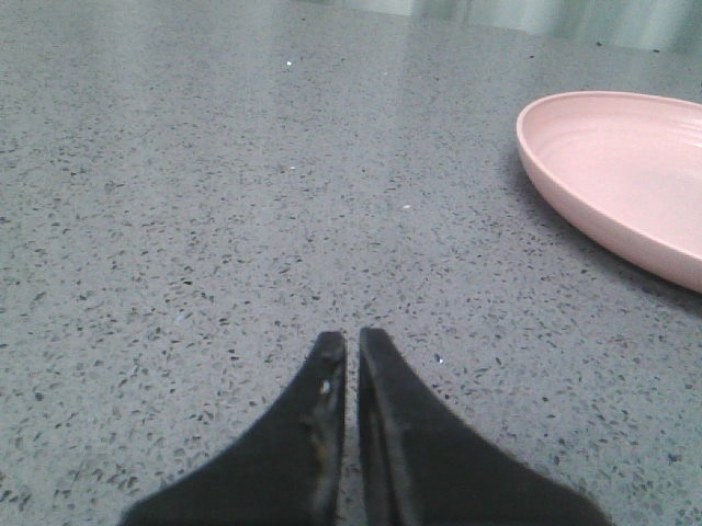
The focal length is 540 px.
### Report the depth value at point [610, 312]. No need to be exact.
21 centimetres.

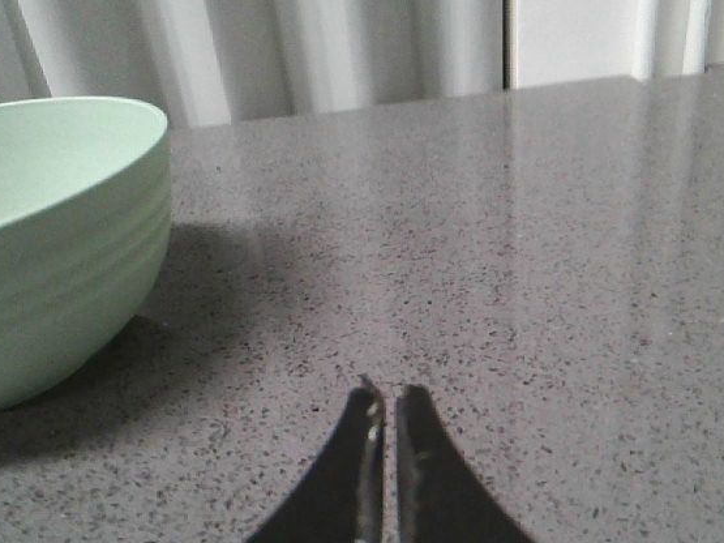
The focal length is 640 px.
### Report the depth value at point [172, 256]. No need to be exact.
39 centimetres.

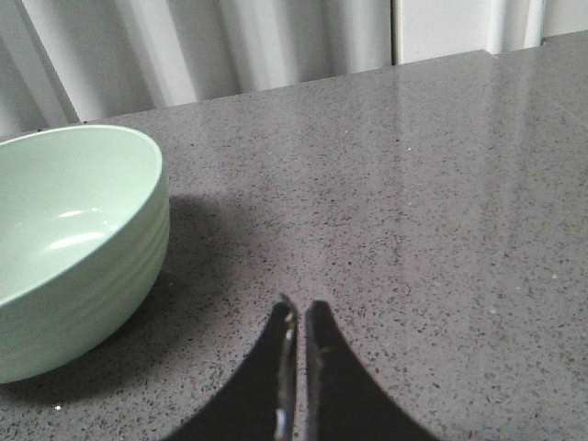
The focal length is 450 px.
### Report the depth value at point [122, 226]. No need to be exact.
23 centimetres.

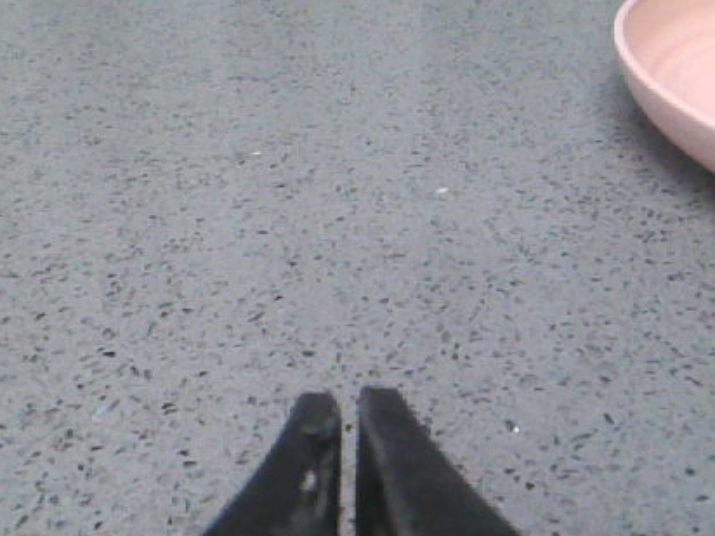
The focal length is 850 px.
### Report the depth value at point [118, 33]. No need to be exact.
37 centimetres.

